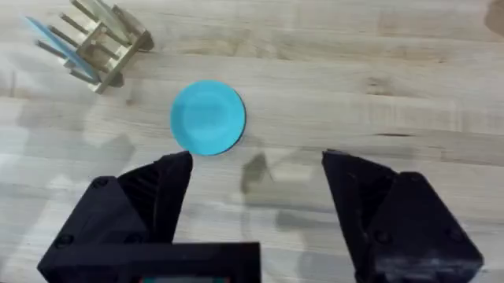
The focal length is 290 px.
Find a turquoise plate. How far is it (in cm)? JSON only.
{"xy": [209, 117], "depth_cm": 43.6}
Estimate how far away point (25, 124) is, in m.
0.461
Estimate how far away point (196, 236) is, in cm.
42.5
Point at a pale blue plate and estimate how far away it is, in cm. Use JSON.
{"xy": [53, 39], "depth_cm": 34.4}
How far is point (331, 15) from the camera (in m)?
0.443
